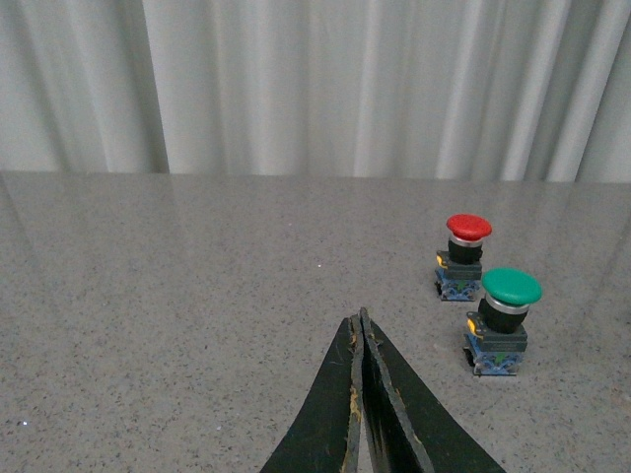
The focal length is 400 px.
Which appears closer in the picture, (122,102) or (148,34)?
(148,34)

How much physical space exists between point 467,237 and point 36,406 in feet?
1.12

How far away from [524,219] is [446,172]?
170 mm

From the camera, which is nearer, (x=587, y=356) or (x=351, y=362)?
(x=351, y=362)

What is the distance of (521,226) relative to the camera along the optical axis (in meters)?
0.51

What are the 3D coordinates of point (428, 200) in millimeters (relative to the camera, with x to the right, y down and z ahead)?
(167, -62, 581)

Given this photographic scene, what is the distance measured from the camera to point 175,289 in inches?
14.86

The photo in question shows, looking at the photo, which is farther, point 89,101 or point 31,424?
point 89,101

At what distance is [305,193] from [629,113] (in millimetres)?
522

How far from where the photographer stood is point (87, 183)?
61.7cm

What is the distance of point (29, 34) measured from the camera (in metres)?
0.60

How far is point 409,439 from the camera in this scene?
0.06m

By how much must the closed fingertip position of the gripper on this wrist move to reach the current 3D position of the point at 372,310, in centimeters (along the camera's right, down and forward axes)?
(4.1, 4.3, 25.1)

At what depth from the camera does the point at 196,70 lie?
61.0cm

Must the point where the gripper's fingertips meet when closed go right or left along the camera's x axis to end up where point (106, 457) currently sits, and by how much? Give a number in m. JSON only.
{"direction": "left", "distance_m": 0.133}

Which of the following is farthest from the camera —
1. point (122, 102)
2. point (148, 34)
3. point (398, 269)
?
point (122, 102)

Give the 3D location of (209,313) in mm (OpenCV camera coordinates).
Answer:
(-93, 63, 347)

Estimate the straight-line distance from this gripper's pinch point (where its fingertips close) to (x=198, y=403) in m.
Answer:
0.21

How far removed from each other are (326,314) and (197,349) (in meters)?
0.11

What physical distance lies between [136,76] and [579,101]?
0.70 meters

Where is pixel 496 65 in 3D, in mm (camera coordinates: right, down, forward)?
(278, -271, 598)

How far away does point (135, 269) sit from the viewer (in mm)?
408

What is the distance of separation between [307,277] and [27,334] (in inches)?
9.65

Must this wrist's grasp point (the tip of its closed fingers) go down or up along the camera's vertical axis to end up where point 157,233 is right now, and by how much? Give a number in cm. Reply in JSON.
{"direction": "up", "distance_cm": 3.0}

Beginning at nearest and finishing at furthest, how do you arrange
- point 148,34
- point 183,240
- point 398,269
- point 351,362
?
point 351,362 < point 398,269 < point 183,240 < point 148,34

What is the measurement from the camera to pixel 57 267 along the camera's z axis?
1.339 ft

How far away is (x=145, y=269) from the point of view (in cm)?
40.8
